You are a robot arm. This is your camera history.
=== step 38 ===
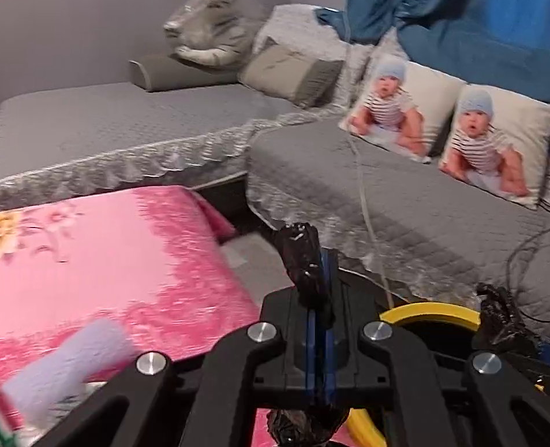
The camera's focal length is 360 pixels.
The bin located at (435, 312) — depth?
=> Roughly 0.46 m.
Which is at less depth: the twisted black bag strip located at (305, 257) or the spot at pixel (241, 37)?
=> The twisted black bag strip located at (305, 257).
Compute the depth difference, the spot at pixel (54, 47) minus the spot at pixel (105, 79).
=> Roughly -0.29 m.
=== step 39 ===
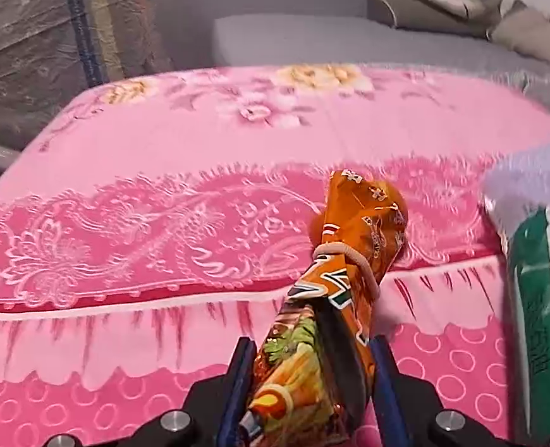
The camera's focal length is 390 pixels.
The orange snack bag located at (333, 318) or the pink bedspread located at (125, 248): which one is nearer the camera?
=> The orange snack bag.
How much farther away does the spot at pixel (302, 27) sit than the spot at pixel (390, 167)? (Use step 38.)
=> Roughly 0.64 m.
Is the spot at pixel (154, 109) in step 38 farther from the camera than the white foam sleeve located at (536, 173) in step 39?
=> Yes.
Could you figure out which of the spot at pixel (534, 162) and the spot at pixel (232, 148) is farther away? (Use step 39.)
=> The spot at pixel (232, 148).
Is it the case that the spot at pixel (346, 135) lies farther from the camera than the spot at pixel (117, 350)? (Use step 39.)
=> Yes.
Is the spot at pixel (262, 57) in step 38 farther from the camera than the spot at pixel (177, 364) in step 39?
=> Yes.
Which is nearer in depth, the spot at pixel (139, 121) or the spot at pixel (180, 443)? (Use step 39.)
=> The spot at pixel (180, 443).
